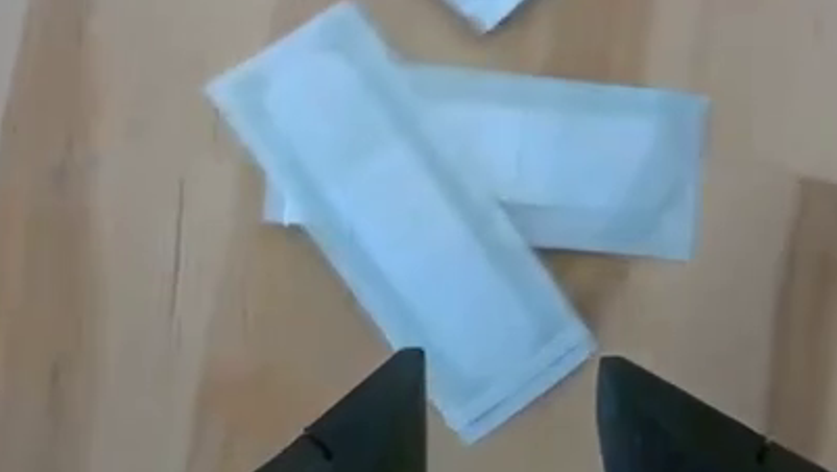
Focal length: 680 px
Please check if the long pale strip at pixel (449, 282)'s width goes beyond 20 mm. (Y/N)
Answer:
Y
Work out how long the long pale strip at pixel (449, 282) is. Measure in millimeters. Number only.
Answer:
88
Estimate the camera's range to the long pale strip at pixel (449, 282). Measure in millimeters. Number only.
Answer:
137
